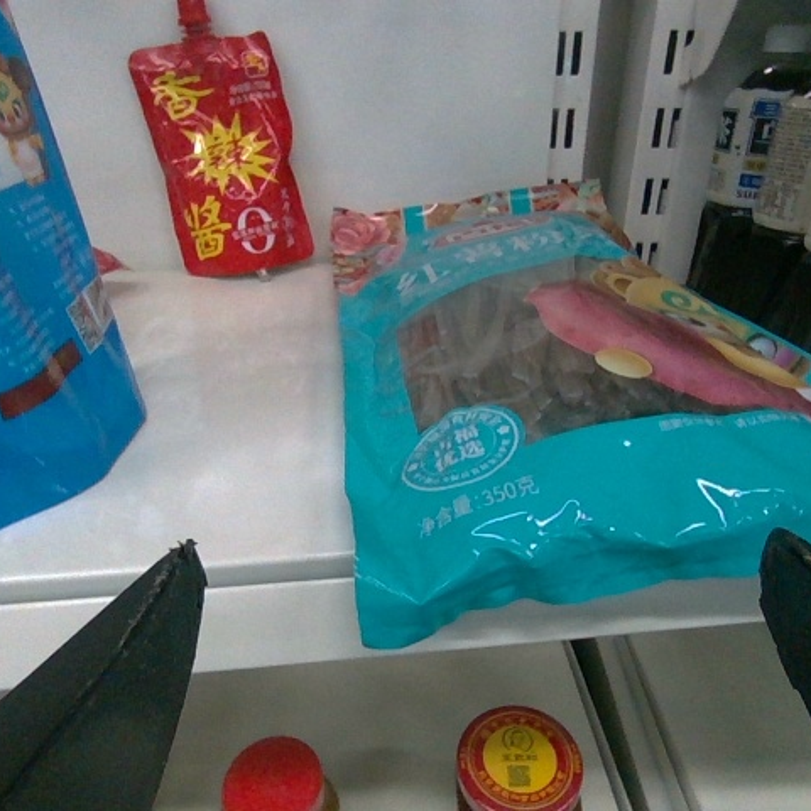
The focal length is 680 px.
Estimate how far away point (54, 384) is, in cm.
24.3
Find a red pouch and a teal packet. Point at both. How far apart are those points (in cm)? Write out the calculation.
Red pouch: at (210, 93), depth ~ 44.0 cm
Teal packet: at (575, 435), depth ~ 22.0 cm
Difference across the image ~ 28.8 cm
Depth difference = 44.0 - 22.0 = 22.0 cm
Distance = sqrt(difference across the image**2 + depth difference**2) = sqrt(28.8**2 + 22.0**2) = 36.2 cm
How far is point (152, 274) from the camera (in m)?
0.494
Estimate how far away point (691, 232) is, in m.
0.534
